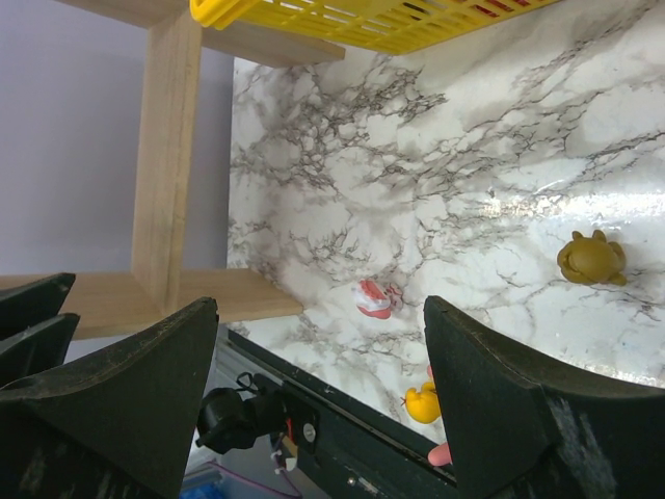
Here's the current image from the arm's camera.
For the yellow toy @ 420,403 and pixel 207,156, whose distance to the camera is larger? pixel 207,156
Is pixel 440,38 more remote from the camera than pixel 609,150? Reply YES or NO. YES
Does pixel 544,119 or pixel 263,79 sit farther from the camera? pixel 263,79
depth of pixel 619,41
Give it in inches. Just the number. 12.3
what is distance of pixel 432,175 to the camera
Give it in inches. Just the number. 17.9
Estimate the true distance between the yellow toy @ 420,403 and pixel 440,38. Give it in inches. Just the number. 14.9
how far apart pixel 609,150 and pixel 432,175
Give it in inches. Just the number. 6.8
